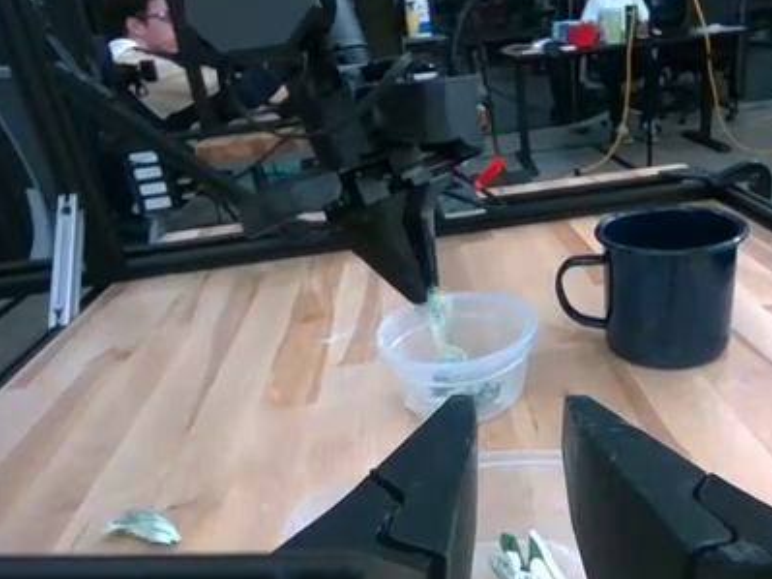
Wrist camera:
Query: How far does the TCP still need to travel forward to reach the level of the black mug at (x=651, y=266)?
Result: Still 11.7 inches.
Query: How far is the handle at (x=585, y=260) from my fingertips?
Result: That's about 14.1 inches.
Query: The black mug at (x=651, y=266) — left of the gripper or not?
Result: No.
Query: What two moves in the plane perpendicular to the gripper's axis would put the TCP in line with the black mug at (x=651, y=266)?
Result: The gripper should go 4.0 inches right and 2.0 inches down.
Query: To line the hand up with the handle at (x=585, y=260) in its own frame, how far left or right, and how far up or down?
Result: The in-plane displacement from the gripper axis to the handle at (x=585, y=260) amounts to 2.7 inches right and 2.4 inches down.
